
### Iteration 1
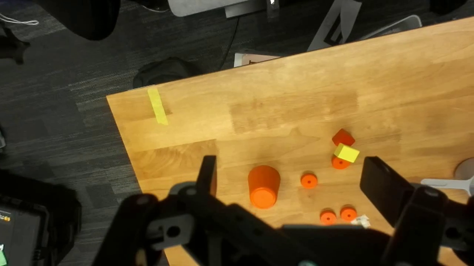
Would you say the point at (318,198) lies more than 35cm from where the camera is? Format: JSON {"result": true}
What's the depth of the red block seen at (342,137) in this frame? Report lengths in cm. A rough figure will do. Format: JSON {"result_cm": 57}
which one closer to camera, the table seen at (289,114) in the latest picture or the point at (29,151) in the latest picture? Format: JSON {"result": "table seen at (289,114) in the latest picture"}

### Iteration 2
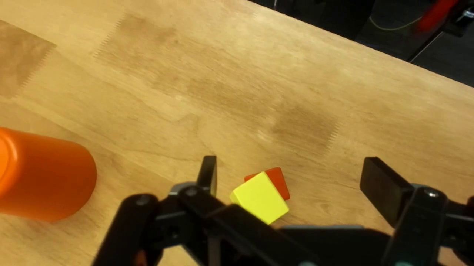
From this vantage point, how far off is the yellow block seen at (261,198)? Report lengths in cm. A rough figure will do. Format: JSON {"result_cm": 19}
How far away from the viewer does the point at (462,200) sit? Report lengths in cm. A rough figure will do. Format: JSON {"result_cm": 25}
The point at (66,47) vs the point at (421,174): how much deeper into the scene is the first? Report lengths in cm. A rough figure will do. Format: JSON {"result_cm": 5}
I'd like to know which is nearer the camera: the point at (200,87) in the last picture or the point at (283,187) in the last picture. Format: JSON {"result": "point at (283,187) in the last picture"}
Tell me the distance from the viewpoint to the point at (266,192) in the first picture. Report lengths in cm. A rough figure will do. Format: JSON {"result_cm": 57}
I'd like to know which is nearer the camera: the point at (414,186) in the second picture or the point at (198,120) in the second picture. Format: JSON {"result": "point at (414,186) in the second picture"}
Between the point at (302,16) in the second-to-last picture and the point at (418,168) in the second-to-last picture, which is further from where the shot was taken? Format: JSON {"result": "point at (302,16) in the second-to-last picture"}
